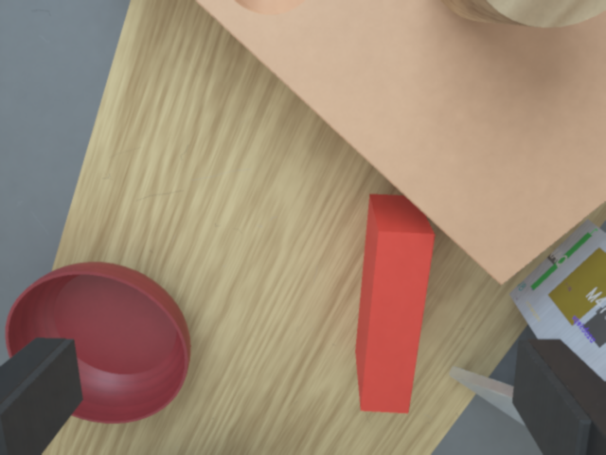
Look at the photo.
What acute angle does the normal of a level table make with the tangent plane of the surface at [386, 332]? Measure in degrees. 90
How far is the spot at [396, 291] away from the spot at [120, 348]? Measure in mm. 144
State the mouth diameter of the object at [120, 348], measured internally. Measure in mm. 79
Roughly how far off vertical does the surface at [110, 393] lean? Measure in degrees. 30
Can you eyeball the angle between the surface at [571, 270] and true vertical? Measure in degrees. 0
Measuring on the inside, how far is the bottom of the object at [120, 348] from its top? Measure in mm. 22
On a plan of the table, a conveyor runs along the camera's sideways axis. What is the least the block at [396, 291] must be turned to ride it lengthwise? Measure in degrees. 88
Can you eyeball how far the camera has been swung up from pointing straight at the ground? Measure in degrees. 23
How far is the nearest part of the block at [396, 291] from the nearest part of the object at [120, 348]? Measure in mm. 76
